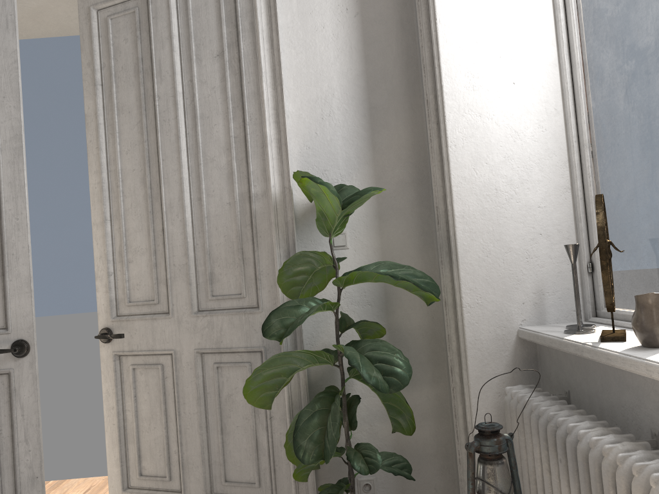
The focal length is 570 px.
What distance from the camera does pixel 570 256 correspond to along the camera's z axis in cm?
186

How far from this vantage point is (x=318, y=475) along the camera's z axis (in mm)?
2475

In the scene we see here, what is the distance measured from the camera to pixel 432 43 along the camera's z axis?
227 cm

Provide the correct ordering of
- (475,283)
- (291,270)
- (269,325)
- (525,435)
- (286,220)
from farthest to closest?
(286,220) > (291,270) > (475,283) > (269,325) > (525,435)

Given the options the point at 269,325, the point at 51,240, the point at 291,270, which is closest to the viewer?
the point at 269,325

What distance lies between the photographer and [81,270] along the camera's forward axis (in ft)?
136

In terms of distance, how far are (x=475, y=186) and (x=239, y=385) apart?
1.37 metres

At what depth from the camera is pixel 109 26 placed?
2.91 meters

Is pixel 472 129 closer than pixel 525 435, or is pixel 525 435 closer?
pixel 525 435

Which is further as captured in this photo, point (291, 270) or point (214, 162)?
point (214, 162)

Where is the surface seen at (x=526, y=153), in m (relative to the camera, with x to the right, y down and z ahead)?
(0.75, -0.38, 2.18)

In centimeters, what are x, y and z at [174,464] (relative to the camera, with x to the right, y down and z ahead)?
(-75, 102, 274)

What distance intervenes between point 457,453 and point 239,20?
2.09 metres

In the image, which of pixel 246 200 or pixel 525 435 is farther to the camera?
pixel 246 200

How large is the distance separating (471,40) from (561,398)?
53.4 inches

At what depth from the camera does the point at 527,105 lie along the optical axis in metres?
2.19

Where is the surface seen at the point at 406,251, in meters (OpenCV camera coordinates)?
(0.34, 0.00, 2.52)

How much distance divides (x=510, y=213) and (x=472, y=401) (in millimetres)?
722

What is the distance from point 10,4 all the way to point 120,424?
6.67 feet

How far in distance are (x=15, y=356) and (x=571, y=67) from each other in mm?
2583

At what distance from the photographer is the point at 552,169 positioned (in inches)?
85.8

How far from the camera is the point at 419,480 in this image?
2.48 m

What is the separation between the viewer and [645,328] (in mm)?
1440
